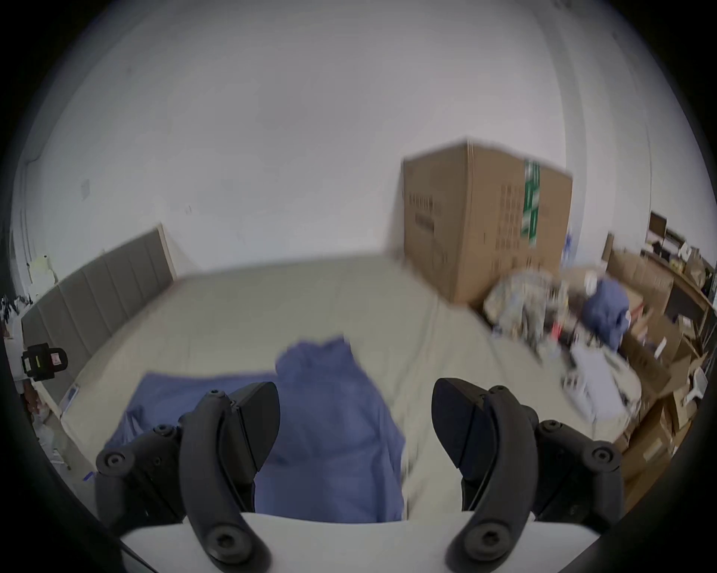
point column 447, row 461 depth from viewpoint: 0.252m.
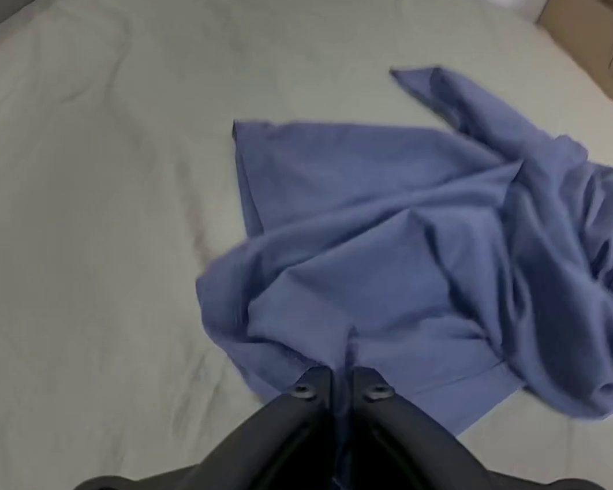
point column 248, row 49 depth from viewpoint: 0.315m.
